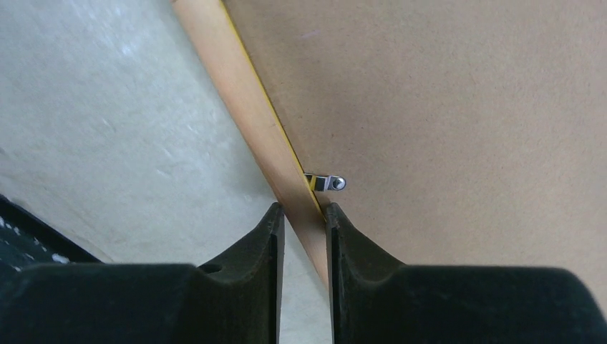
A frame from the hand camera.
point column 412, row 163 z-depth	155 millimetres
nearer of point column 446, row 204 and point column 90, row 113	point column 90, row 113
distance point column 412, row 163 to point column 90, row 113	147 millimetres
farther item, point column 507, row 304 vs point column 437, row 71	point column 437, row 71
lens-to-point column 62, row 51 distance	117 millimetres
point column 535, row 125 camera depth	152 millimetres
